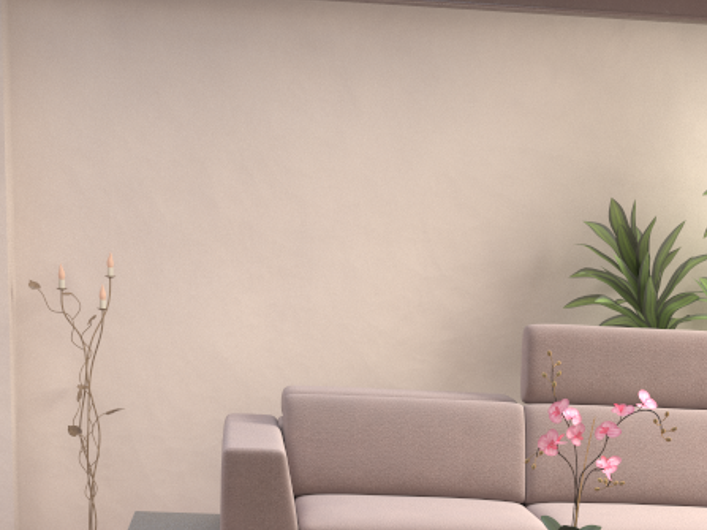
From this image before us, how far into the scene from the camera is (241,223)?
19.0 ft

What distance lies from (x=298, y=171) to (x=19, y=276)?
1135 mm

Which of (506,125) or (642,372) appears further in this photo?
(506,125)

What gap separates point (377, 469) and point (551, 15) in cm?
203

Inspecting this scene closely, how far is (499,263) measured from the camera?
5.87m

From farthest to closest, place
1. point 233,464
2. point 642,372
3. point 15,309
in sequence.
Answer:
1. point 15,309
2. point 642,372
3. point 233,464

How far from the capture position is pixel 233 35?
5799 mm

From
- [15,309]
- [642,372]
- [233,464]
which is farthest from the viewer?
[15,309]

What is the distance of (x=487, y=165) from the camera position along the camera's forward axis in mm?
5873

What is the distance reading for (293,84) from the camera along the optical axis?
5.82 m

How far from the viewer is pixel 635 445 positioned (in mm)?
4841

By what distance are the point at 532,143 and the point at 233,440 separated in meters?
2.09

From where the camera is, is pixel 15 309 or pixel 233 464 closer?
pixel 233 464

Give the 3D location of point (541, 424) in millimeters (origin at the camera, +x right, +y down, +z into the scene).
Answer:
(628, 513, 4855)

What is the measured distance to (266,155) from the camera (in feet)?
19.1

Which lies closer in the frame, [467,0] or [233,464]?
[233,464]

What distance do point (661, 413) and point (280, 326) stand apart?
1.62m

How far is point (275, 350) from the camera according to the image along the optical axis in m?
5.81

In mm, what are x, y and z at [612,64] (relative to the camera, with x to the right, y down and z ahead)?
(977, -714, 5904)

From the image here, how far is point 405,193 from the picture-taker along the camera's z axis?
5850 mm

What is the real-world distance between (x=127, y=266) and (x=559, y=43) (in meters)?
1.83

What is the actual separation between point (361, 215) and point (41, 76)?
128 centimetres

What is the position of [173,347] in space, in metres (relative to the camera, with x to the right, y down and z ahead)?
(-0.71, 0.31, 5.78)
